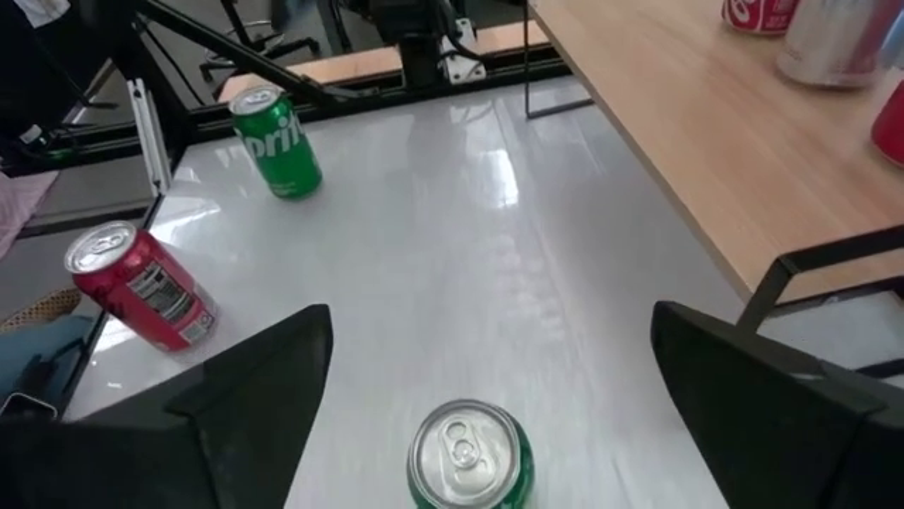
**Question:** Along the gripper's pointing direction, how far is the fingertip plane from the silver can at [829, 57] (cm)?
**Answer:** 23.2 cm.

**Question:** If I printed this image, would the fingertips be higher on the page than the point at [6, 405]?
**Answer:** Yes.

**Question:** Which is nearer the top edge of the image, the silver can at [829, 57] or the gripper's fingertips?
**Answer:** The silver can at [829, 57] is nearer the top of the image than the gripper's fingertips.

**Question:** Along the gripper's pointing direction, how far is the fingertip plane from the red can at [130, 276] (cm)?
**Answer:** 23.6 cm.

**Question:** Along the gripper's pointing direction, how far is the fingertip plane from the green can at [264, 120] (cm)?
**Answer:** 40.0 cm.

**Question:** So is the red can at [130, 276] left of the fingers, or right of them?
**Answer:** Should be left.

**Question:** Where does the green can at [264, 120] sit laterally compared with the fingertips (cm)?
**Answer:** 20.5 cm left, approximately.

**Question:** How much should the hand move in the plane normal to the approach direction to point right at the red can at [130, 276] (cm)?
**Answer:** It's 26.5 cm left and 8.7 cm down in the gripper's frame.

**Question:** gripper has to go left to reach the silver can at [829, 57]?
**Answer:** No.

